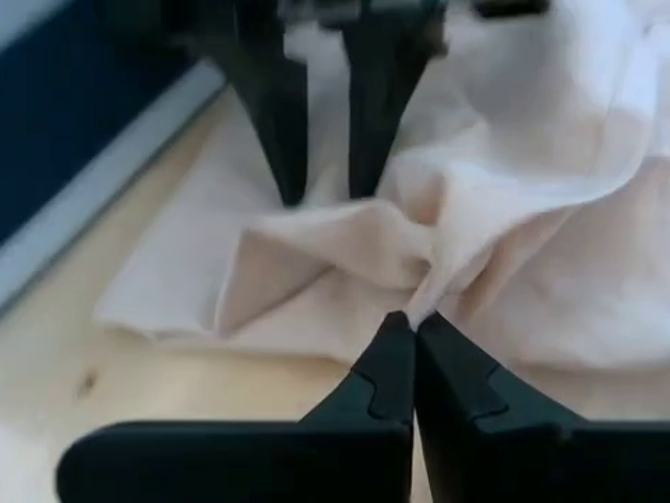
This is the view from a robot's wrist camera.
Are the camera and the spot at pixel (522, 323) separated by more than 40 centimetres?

no

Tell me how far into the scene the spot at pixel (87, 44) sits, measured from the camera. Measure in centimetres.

about 21.4 centimetres

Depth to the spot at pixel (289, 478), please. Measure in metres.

about 0.035 metres

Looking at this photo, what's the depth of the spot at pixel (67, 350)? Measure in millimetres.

about 203 millimetres

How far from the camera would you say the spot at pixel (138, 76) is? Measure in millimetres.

about 244 millimetres

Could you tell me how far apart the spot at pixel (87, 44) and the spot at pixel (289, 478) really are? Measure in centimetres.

about 23.8 centimetres

